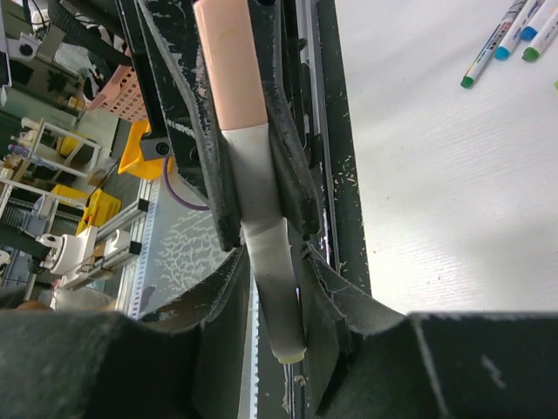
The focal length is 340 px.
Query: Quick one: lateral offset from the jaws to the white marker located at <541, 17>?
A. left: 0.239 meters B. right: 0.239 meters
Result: B
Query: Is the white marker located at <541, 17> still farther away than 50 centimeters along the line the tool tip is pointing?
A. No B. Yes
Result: A
